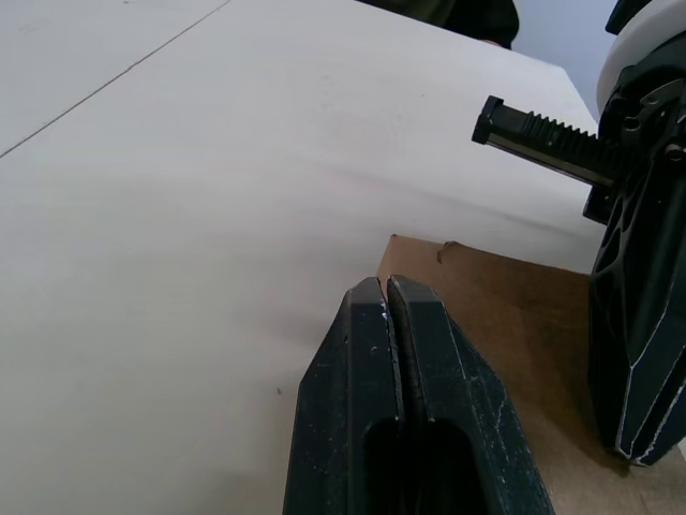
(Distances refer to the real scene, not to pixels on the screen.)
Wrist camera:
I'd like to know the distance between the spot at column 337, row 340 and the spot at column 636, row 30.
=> 0.142 m
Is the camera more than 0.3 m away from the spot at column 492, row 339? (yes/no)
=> No
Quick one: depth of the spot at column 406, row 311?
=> 0.073 m
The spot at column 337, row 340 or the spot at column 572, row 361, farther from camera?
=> The spot at column 572, row 361
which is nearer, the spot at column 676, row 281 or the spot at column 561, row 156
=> The spot at column 676, row 281
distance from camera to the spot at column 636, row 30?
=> 0.133 m
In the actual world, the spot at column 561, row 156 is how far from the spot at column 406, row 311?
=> 0.090 m
